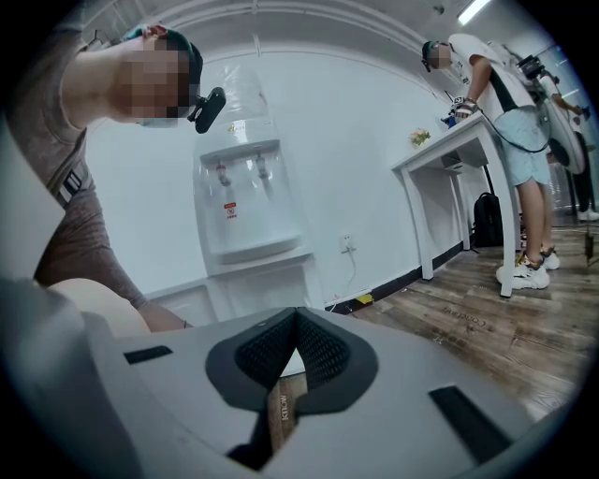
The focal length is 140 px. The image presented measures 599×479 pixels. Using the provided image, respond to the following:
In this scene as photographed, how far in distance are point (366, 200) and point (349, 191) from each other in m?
0.112

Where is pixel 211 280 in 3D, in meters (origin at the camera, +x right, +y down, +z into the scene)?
(-0.238, 0.113, 0.341)

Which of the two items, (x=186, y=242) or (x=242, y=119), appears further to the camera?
(x=186, y=242)

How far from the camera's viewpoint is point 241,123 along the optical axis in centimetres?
35.5

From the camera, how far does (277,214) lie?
39.0 centimetres

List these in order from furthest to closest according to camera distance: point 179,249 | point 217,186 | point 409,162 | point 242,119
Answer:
point 409,162, point 179,249, point 242,119, point 217,186

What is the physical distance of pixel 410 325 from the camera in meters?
0.429

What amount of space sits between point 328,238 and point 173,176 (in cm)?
89.2

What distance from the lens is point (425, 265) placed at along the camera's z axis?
71.6 centimetres

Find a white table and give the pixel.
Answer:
(448, 150)

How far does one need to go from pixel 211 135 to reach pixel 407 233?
1089 millimetres

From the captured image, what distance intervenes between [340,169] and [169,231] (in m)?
0.953

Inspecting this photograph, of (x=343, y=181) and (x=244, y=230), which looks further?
(x=343, y=181)

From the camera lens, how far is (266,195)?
391 millimetres

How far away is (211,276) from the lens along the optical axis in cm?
34.0

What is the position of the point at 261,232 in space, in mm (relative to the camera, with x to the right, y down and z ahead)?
(-102, -17, 381)

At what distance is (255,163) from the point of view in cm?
38.9

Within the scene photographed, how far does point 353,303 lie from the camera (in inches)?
26.68
